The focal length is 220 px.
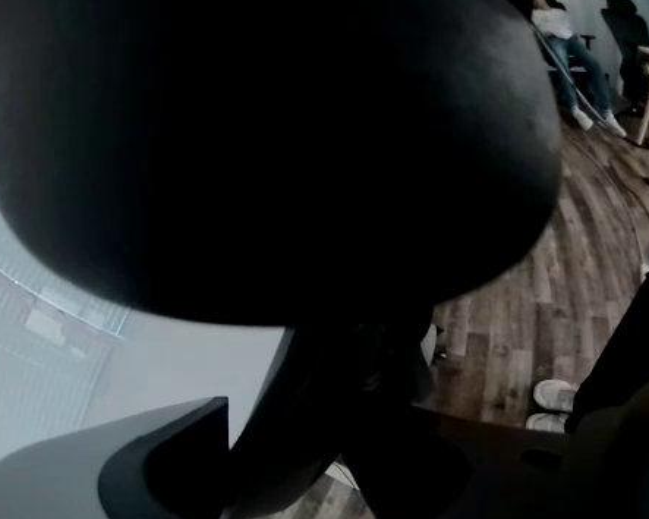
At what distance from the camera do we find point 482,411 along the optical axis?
0.70m

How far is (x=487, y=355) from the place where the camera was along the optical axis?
82.7 centimetres

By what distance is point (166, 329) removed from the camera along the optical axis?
0.55 meters

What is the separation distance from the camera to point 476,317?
3.087 feet

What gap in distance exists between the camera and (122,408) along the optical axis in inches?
15.69

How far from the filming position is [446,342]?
36.71 inches

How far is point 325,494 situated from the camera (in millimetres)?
689

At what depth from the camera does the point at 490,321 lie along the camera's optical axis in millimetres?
901

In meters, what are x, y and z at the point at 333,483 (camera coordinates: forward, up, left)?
(0.713, -1.013, -0.085)

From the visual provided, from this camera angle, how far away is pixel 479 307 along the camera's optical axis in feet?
3.16

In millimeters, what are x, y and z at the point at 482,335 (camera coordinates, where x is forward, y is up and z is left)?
(885, -313, -734)

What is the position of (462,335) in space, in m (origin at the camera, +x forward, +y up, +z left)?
(0.923, -0.324, -0.648)
